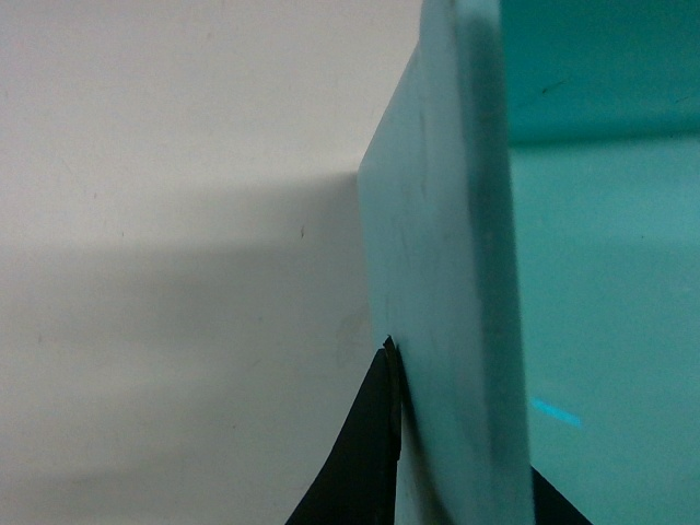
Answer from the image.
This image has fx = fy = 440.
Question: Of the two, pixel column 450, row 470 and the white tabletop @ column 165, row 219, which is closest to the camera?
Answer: pixel column 450, row 470

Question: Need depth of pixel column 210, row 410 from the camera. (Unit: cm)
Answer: 16.1

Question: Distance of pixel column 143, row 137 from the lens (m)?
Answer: 0.158

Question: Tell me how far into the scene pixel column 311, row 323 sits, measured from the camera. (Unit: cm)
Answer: 16.1

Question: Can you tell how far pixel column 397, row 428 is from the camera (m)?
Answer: 0.075

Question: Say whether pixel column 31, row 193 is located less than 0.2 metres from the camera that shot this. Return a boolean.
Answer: True

